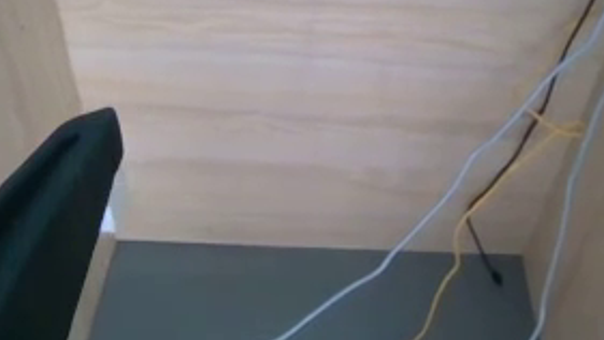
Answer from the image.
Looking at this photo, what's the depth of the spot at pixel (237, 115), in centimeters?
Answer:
Around 108.4 cm.
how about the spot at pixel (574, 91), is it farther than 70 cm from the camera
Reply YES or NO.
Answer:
YES
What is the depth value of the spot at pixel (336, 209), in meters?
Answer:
It's about 1.227 m away.
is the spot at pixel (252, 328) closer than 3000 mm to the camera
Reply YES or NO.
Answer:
YES
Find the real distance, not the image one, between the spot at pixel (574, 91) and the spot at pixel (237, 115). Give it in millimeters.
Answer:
Somewhere around 487 mm.
